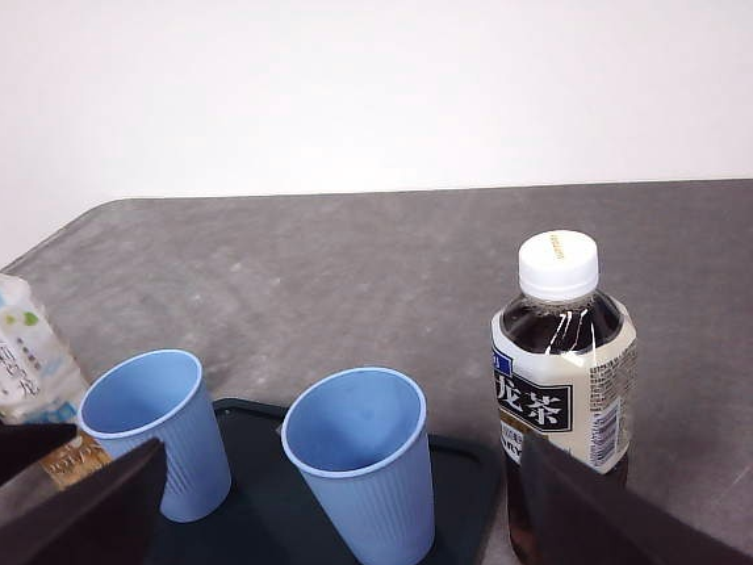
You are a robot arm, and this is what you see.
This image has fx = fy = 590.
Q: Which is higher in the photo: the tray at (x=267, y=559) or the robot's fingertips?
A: the robot's fingertips
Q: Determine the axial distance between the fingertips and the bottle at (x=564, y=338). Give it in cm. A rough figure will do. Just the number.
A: 12
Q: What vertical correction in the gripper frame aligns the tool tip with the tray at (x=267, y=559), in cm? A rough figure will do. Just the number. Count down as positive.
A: 22
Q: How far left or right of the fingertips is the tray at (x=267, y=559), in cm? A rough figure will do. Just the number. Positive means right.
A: -5
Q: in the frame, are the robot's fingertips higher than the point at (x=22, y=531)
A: yes
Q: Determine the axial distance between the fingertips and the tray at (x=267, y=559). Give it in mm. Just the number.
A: 203
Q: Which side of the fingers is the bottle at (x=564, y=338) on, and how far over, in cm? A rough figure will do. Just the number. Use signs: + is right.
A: 9
